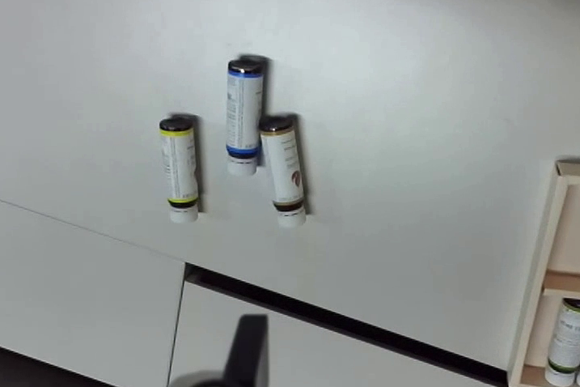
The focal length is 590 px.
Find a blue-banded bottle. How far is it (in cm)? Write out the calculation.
Pixel: (243, 111)
Opposite edges: (239, 163), (247, 54)
Size in the image = √((247 − 239)² + (163 − 54)²) = 109 px
True size ≈ 7.4 cm
Distance = focal length × true size / size in the image = 590 × 7.4 / 109 = 40.1 cm
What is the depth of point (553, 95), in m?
0.379
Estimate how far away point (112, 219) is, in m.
0.501
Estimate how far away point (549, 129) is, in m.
0.390
